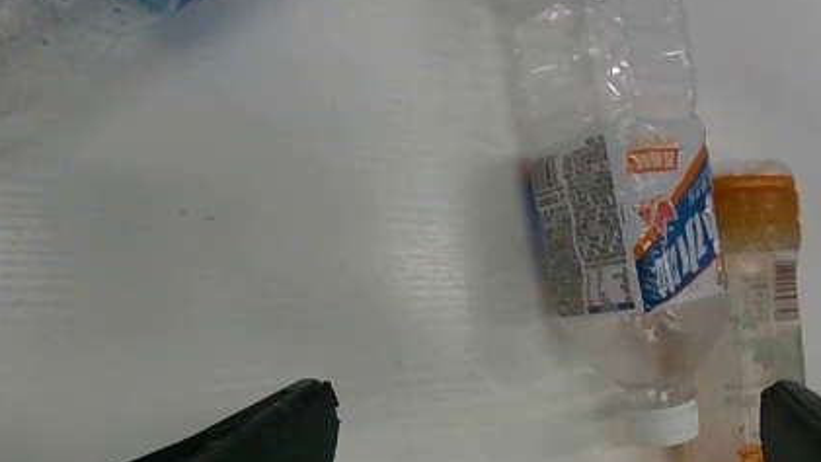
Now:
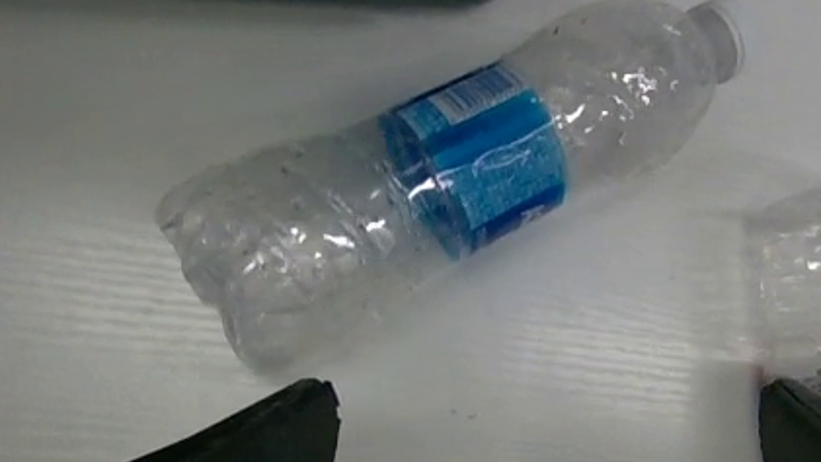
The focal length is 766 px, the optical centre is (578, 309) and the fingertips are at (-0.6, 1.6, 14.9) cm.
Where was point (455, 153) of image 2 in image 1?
out of view
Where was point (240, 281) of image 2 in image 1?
out of view
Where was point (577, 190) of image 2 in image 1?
out of view
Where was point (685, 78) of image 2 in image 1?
out of view
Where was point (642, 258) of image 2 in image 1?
[389, 40]
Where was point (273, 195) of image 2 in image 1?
out of view
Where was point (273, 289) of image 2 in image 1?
out of view
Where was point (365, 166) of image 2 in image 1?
out of view
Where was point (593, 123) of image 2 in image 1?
out of view
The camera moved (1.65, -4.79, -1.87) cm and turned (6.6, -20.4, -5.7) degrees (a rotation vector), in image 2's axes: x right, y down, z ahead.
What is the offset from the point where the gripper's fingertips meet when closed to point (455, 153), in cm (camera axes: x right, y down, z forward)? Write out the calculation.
Match in image 1: out of view, so can't triangulate
Estimated depth ≈ 23.7 cm
Right of the camera = (x - centre x) · depth / focal length = (455 - 578) · 23.7 / 766 = -3.8 cm
Down from the camera = (y - centre y) · depth / focal length = (153 - 309) · 23.7 / 766 = -4.8 cm
Offset = (right, down, depth) - fingertips = (-3.8, -4.8, 23.7) - (-0.6, 1.6, 14.9) = (-3.2, -6.4, 8.8) cm
Would closing now pinch that exact spot? no
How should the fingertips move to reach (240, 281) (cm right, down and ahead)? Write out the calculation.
Match in image 1: out of view, so can't triangulate
Estimated depth ≈ 21.7 cm
Right of the camera = (x - centre x) · depth / focal length = (240 - 578) · 21.7 / 766 = -9.6 cm
Down from the camera = (y - centre y) · depth / focal length = (281 - 309) · 21.7 / 766 = -0.8 cm
Offset = (right, down, depth) - fingertips = (-9.6, -0.8, 21.7) - (-0.6, 1.6, 14.9) = (-9.0, -2.4, 6.8) cm
Would closing now pinch that exact spot? no
